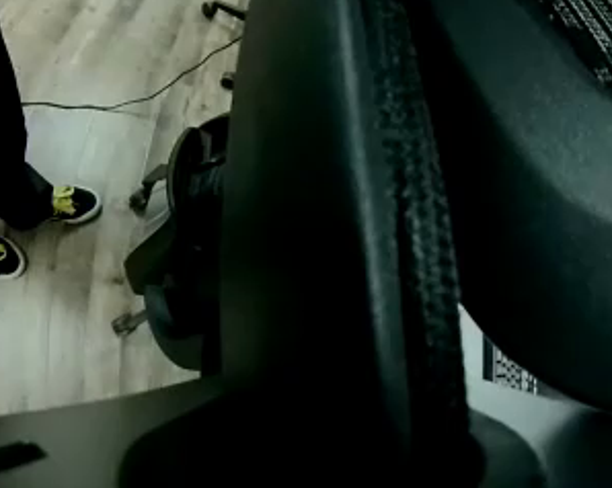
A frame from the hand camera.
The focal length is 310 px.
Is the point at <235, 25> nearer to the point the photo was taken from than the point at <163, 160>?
no
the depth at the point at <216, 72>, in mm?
1171
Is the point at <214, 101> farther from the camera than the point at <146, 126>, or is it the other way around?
point at <214, 101>
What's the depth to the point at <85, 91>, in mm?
862
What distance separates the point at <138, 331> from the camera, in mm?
890
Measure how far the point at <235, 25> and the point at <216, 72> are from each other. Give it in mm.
319
